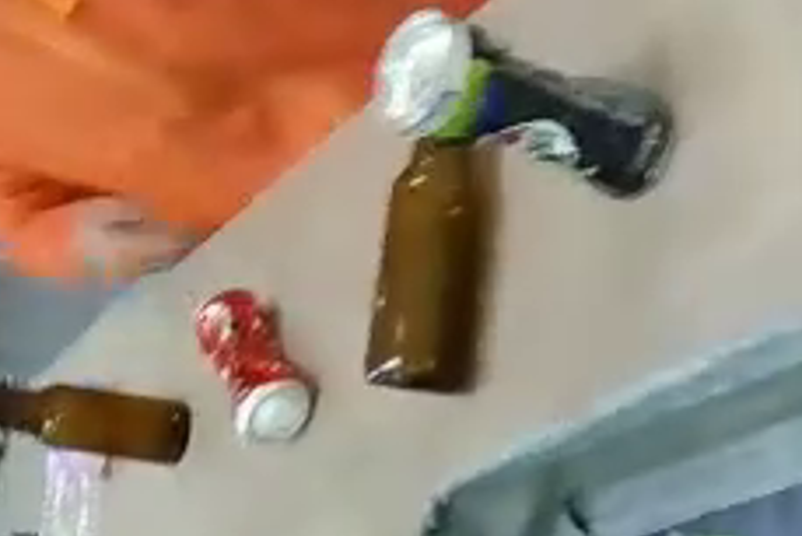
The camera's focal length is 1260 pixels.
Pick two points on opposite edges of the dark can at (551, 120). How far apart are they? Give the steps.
Real size ≈ 13.9 cm
Endpoints: (384, 59), (663, 162)
Apparent size = √((663 − 384)² + (162 − 59)²) = 297 px
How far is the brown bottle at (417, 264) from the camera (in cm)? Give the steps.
Real size ≈ 5.3 cm
Endpoints: (383, 261), (480, 271)
Apparent size = √((480 − 383)² + (271 − 261)²) = 98 px
Distance from the camera = focal length × real size ÷ apparent size = 1260 × 5.3 ÷ 98 = 68.1 cm
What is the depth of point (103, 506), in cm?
112.6
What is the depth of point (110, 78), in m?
0.923
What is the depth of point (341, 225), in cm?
84.2
